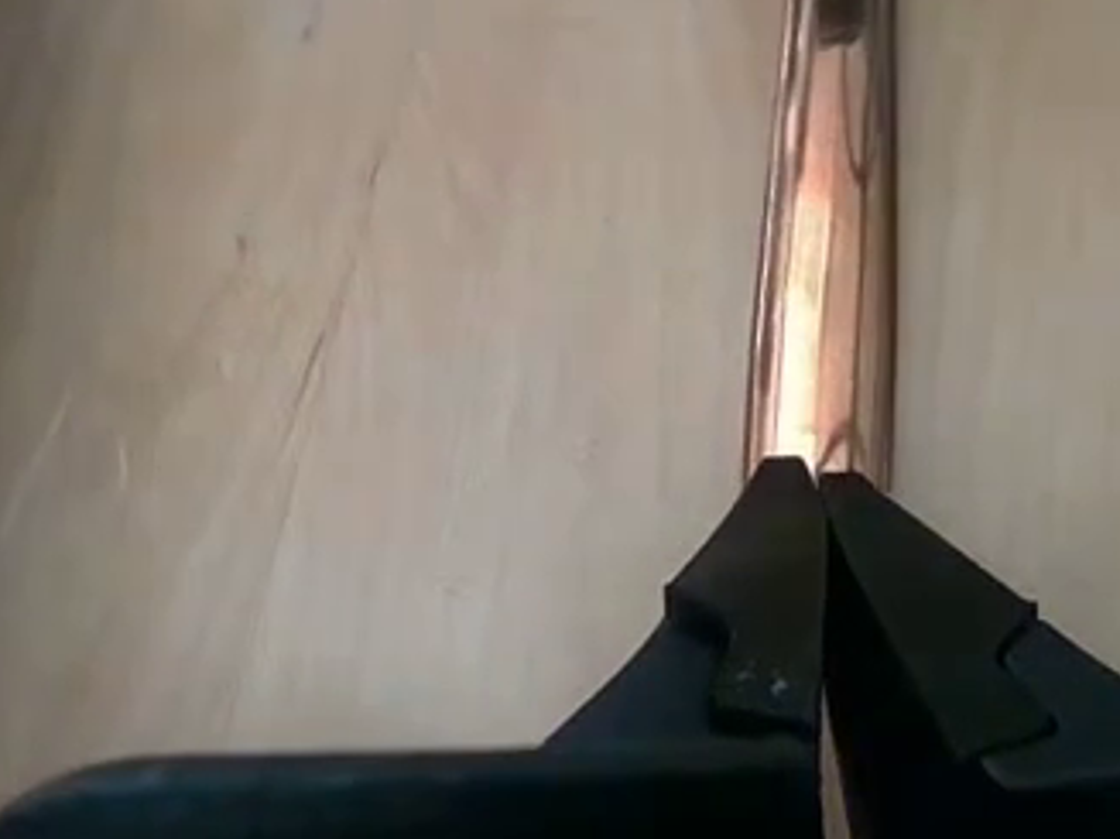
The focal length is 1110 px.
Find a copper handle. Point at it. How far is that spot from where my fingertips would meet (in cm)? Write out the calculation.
Where the fingertips would meet: pixel (821, 543), depth ≈ 11.0 cm
Copper handle: pixel (820, 357), depth ≈ 11.4 cm
Forward = object depth - fingertip depth = 11.4 - 11.0 = 0.4 cm
Right of the fingertips ≈ 0.0 cm
Down from the fingertips ≈ -1.8 cm
Distance = √(forward² + right² + down²) = √(0.4² + 0.0² + (-1.8)²) = 1.8 cm
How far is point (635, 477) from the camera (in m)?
0.11
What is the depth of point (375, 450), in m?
0.11
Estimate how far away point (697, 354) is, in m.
0.12
